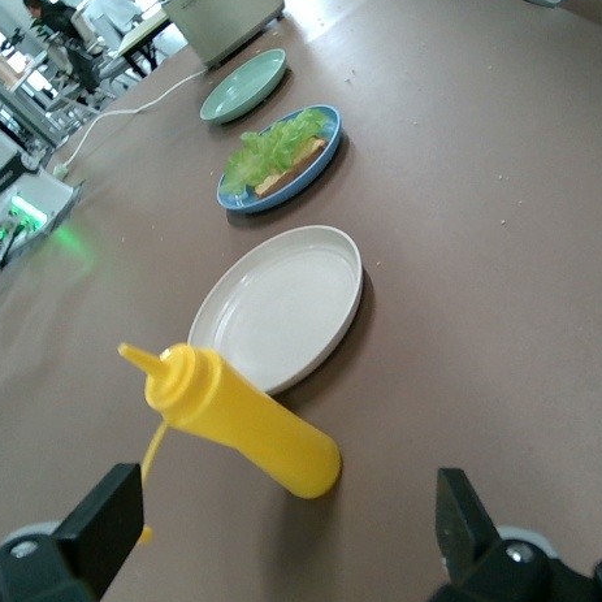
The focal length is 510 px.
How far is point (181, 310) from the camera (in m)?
0.601
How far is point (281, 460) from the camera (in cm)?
31.2
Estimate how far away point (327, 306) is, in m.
0.455
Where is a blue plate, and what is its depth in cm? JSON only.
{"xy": [247, 202], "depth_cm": 65.1}
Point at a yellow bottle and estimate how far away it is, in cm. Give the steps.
Pixel: (195, 389)
Edges: (209, 439), (250, 384)
Apparent size = sqrt((250 - 209)^2 + (439 - 384)^2) = 69 px
Real size ≈ 3.8 cm
Depth = focal length * real size / apparent size = 510 * 3.8 / 69 = 28.1 cm
